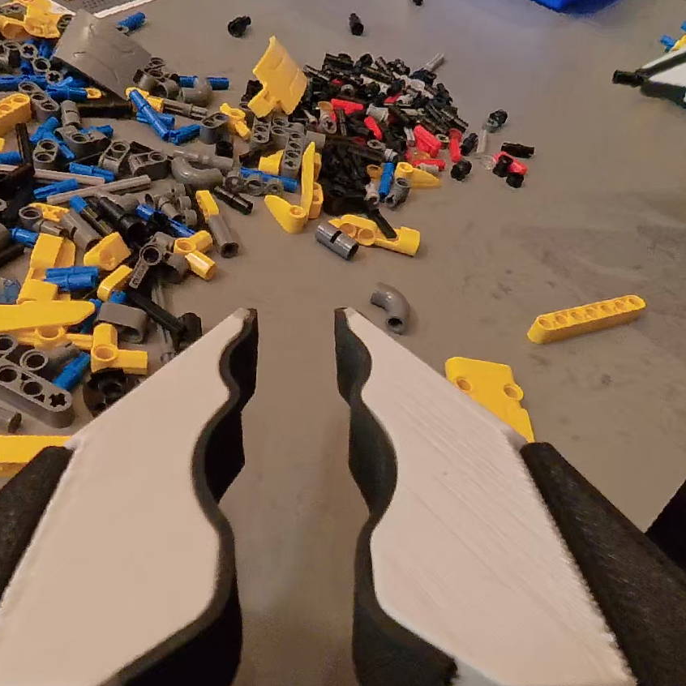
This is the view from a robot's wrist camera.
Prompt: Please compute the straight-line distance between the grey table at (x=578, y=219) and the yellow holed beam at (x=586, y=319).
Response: 8.3 cm

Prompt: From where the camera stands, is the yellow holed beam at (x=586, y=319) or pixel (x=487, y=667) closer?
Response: pixel (x=487, y=667)

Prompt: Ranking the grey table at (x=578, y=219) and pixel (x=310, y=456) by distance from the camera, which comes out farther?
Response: the grey table at (x=578, y=219)

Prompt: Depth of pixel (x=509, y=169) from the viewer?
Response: 32.6 cm

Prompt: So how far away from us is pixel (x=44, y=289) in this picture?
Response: 19.3 cm

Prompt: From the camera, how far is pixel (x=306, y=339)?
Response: 21.8 cm

